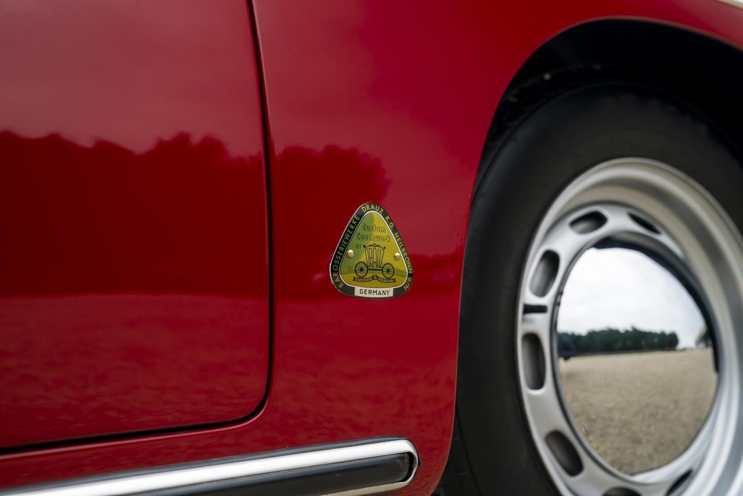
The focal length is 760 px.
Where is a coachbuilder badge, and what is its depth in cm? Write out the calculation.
Location: (371, 257)
Edge pixels: (365, 203), (375, 297)
Size in pixels = √((375 − 365)² + (297 − 203)²) = 95 px
Actual size ≈ 9.3 cm
Depth = focal length × actual size ÷ size in pixels = 760 × 9.3 ÷ 95 = 74.4 cm
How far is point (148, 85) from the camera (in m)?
0.665
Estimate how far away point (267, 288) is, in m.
0.704
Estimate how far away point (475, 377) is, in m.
0.841
